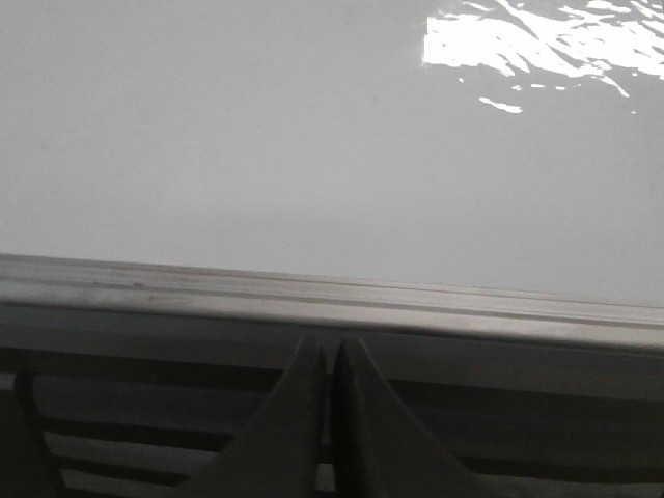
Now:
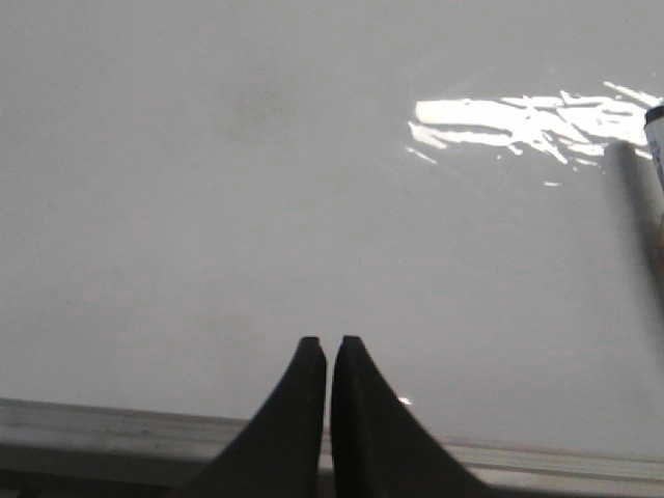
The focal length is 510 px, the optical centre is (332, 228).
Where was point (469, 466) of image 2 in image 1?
[498, 315]
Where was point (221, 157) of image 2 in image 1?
out of view
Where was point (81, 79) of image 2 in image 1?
out of view
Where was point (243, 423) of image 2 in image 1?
[242, 274]
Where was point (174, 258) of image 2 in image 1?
[160, 98]
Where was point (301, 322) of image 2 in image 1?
[308, 167]
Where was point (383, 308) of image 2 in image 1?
[402, 149]
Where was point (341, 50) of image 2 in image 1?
out of view
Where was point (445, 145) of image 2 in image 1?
out of view
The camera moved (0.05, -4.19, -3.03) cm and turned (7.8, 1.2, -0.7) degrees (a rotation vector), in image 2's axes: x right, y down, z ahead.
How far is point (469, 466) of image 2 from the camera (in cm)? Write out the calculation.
In image 1: (498, 315)
Lens distortion: small
With the camera's turn undone = (498, 315) rotated by (-7.8, -1.2, 0.7) degrees = (490, 390)
Shift in y = 390 - 466 = -76 px
Pixels from centre = 390 - 228 = 162 px
Depth = (focal length · move down - pixels from centre · move ahead) / shift = (510 · (-4.19) - 162 · (-3.03)) / (-76) = (-2136.9 - (-490.86)) / (-76) = -1646.04 / (-76) = 21.7 cm
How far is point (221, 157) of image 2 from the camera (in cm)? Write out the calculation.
In image 1: out of view, so can't triangulate
Depth by eye ≈ 26.8 cm
